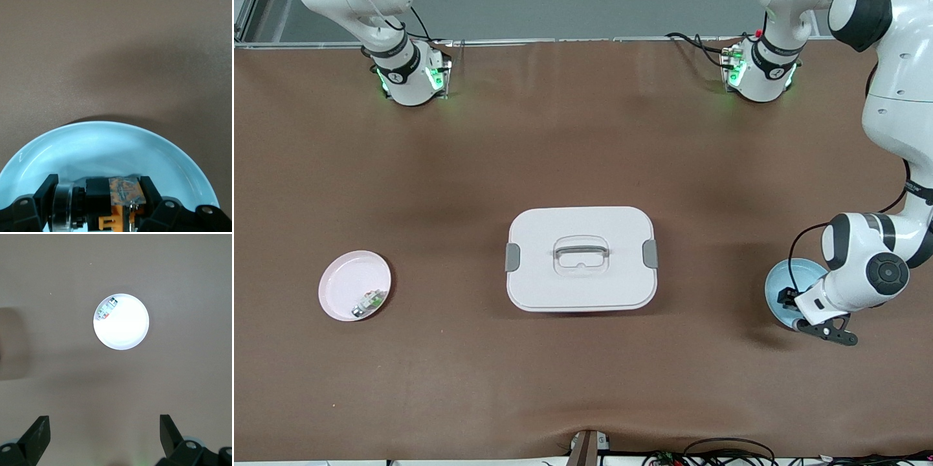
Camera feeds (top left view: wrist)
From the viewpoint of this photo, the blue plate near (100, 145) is 14.3 centimetres away.
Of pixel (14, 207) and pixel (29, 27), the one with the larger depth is pixel (29, 27).
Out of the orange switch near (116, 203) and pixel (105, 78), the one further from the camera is pixel (105, 78).
